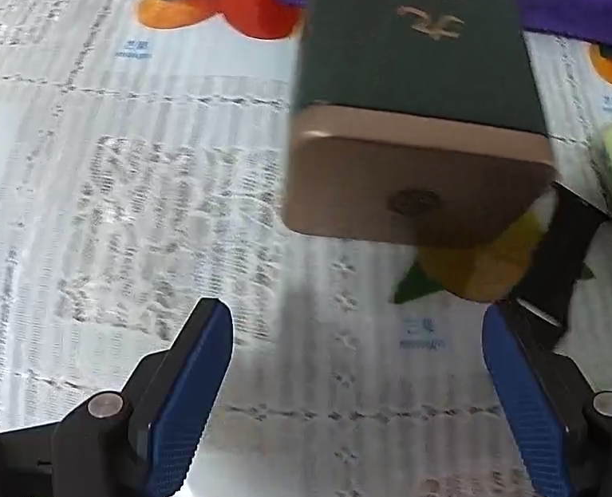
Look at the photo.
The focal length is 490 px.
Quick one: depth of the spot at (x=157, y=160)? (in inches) 7.1
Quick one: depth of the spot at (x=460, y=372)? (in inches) 6.3
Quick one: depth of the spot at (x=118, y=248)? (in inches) 6.5
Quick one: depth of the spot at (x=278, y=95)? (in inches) 7.7
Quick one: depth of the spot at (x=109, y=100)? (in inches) 7.4
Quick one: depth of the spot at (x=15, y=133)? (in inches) 7.0
